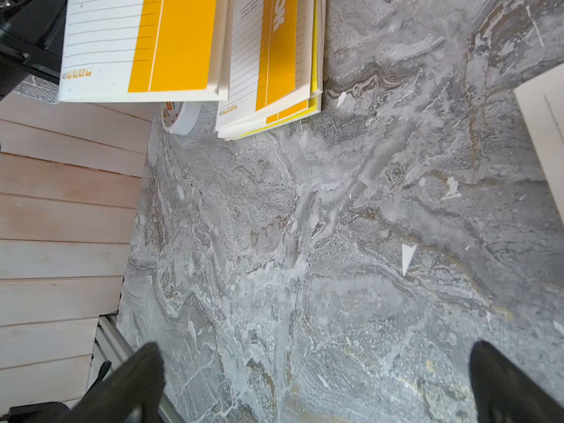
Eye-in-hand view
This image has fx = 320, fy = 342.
The tape roll at pixel (181, 116) lies roughly 17.2 inches from the fingertips.
